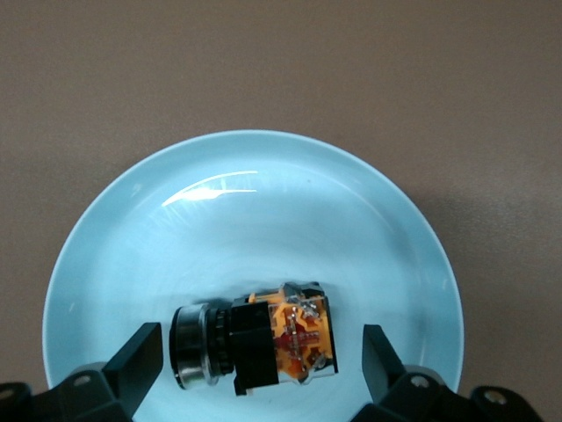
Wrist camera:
What's the depth to the spot at pixel (126, 283)?
=> About 16.0 centimetres.
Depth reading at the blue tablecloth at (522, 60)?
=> I don't see a blue tablecloth.
how about the orange switch at (255, 345), is it farther than 6 centimetres from the camera
(yes/no)
=> Yes.
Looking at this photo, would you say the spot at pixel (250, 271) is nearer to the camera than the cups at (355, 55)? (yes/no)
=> I can't spot any cups.
Compute the depth of the spot at pixel (244, 13) in camera coordinates.
=> I'd estimate 16.2 centimetres.
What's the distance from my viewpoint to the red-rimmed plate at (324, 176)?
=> The camera can't see the red-rimmed plate from here.
